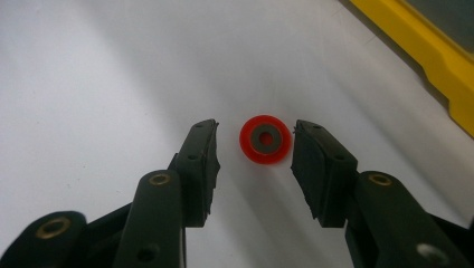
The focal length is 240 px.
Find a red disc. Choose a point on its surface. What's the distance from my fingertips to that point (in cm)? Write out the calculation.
Where the fingertips would meet: at (255, 148), depth ≈ 11.2 cm
Red disc: at (265, 136), depth ≈ 14.0 cm
Forward = object depth − fingertip depth = 14.0 − 11.2 = 2.8 cm
Right of the fingertips ≈ 0.8 cm
Down from the fingertips ≈ -0.5 cm
Distance = √(forward² + right² + down²) = √(2.8² + 0.8² + (-0.5)²) = 3.0 cm
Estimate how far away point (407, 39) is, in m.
0.146
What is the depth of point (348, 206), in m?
0.075
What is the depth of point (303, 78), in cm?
15.8
